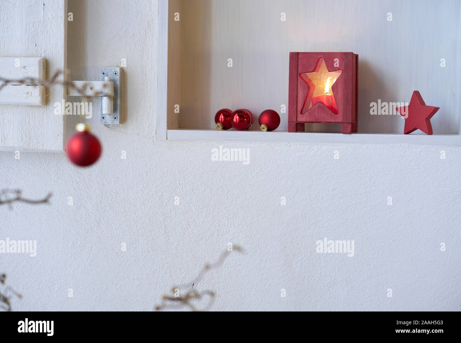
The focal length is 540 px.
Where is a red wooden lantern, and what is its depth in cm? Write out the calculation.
Pixel: (323, 90)
Edge pixels: (320, 121), (326, 52)
Size in the image = √((326 − 320)² + (121 − 52)²) = 69 px
Actual size ≈ 12.2 cm
Distance = focal length × actual size ÷ size in the image = 540 × 12.2 ÷ 69 = 95.5 cm
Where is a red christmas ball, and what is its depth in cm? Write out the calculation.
Pixel: (83, 147)
Edge pixels: (81, 124), (84, 166)
Size in the image = √((84 − 81)² + (166 − 124)²) = 42 px
Actual size ≈ 5.4 cm
Distance = focal length × actual size ÷ size in the image = 540 × 5.4 ÷ 42 = 69.4 cm
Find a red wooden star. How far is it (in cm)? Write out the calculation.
Pixel: (417, 114)
Edge pixels: (414, 91), (422, 131)
Size in the image = √((422 − 414)² + (131 − 91)²) = 41 px
Actual size ≈ 7.2 cm
Distance = focal length × actual size ÷ size in the image = 540 × 7.2 ÷ 41 = 94.8 cm
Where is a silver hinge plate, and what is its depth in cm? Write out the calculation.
Pixel: (116, 96)
Edge pixels: (112, 125), (113, 67)
Size in the image = √((113 − 112)² + (125 − 67)²) = 58 px
Actual size ≈ 10.7 cm
Distance = focal length × actual size ÷ size in the image = 540 × 10.7 ÷ 58 = 99.6 cm
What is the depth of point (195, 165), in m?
1.007
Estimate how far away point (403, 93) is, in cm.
100.5
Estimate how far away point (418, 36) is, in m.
0.995
